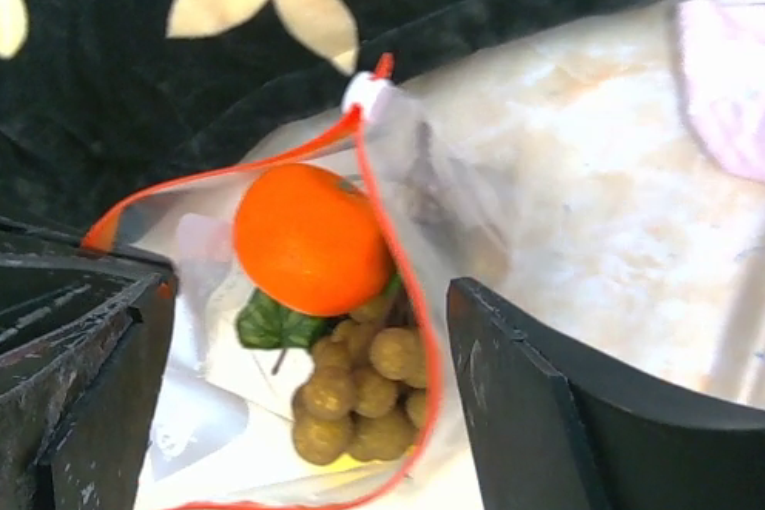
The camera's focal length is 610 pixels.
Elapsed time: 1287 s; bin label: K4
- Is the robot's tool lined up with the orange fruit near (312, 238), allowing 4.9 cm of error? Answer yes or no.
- No.
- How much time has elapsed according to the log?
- 1287 s
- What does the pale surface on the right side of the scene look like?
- It is a cream and beige surface with a mottled, marble-like look.
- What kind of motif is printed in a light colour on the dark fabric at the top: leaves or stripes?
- Leaves
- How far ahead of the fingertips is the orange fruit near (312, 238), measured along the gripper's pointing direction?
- About 7.3 cm along the axis.
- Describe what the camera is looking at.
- An open clear plastic bag with an orange-red rim holds a round orange fruit, a cluster of brownish grape-like fruit and a green leaf. The dark jaws of a gripper reach in from both sides. Dark fabric with pale shapes lies at the top, and a mottled cream surface is visible on the right.
